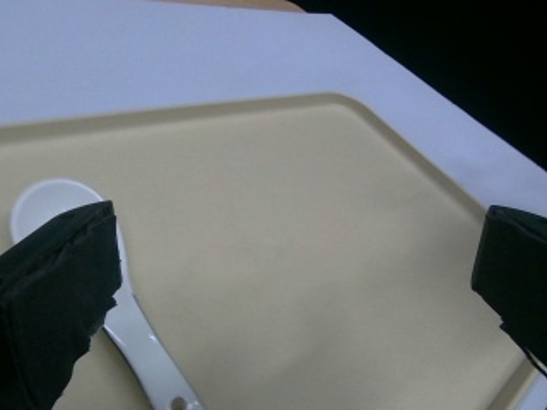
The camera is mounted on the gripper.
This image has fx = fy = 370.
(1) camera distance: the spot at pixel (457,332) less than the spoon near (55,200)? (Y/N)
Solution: N
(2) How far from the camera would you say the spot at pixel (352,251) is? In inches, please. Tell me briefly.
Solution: The estimated depth of the spot at pixel (352,251) from the camera is 9.5 in.
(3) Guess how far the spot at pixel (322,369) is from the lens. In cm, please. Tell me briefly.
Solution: The spot at pixel (322,369) sits 17.9 cm from the camera.
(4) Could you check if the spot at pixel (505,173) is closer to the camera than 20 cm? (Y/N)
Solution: N
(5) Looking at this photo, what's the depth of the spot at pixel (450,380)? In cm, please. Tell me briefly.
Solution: The distance between the lens and the spot at pixel (450,380) is 20.0 cm.
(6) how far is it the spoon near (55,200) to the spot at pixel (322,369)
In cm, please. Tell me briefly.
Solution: The Euclidean distance from the spoon near (55,200) to the spot at pixel (322,369) measures 15.6 cm.
